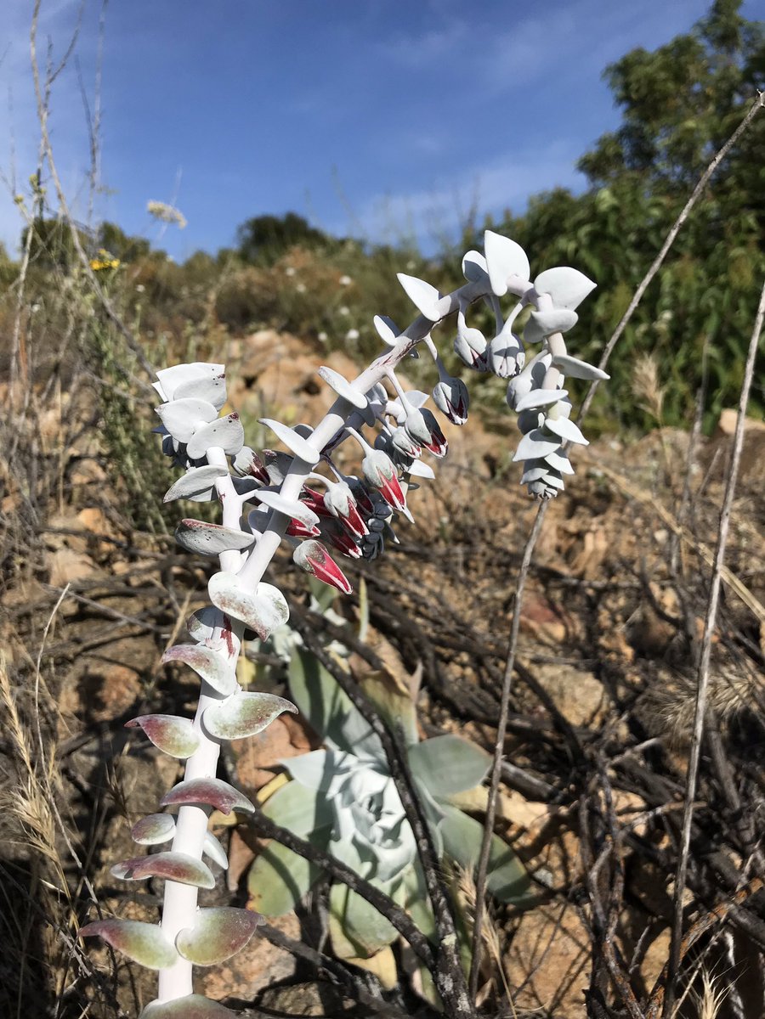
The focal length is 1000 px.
[request] Looking at this photo, is the pale green succulent leaf at (330, 707) or the white flower stalk at (315, 525) farther from where the picture was taken?
[reply] The pale green succulent leaf
[request] Width of the basal rosette of leaves please.
[reply] 24.3 centimeters
